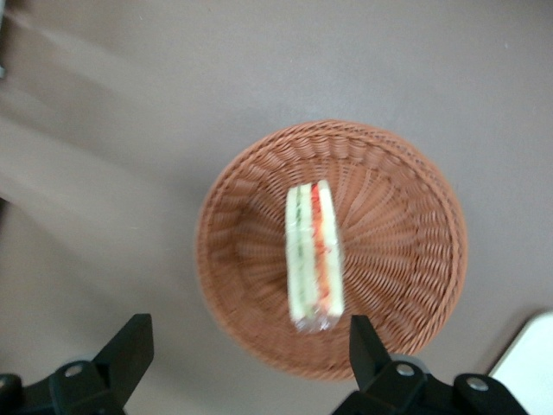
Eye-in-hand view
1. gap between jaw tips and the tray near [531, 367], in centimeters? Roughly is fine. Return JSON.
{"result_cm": 44}
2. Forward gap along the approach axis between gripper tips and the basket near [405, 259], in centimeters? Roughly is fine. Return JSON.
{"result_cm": 23}
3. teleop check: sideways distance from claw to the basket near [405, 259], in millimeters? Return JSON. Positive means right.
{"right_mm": 163}
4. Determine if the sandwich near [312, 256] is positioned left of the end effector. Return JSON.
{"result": false}
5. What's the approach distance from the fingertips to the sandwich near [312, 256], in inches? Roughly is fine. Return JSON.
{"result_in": 6}
